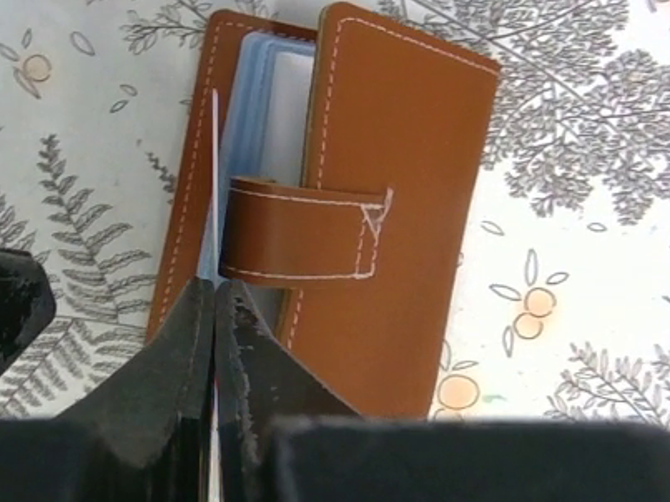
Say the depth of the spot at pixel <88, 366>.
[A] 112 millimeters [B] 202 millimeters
[B] 202 millimeters

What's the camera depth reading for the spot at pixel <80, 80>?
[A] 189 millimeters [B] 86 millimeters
[A] 189 millimeters

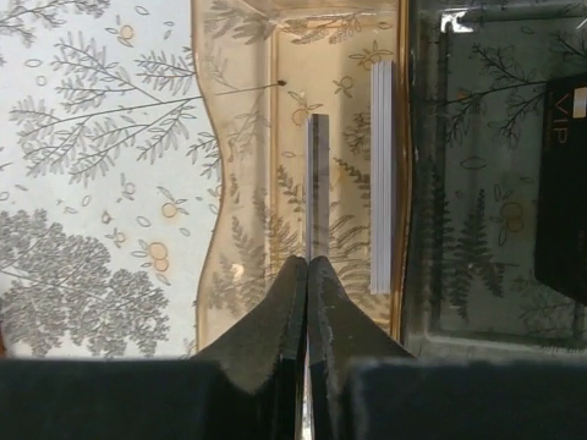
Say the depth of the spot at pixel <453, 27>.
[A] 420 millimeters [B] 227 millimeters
[B] 227 millimeters

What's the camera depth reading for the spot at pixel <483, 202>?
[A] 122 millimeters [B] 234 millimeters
[B] 234 millimeters

